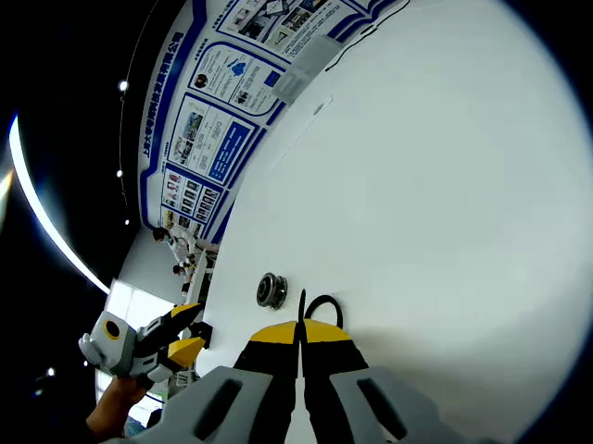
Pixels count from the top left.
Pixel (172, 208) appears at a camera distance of 10.4 feet.
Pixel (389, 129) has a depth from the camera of 0.5 feet.
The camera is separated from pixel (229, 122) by 6.6 feet.
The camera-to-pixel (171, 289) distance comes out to 11.4 feet.
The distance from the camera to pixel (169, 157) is 7.5 feet.
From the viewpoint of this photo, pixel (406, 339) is 0.3 feet away.
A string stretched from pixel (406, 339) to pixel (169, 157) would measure 10.5 feet.
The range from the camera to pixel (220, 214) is 10.9 feet.
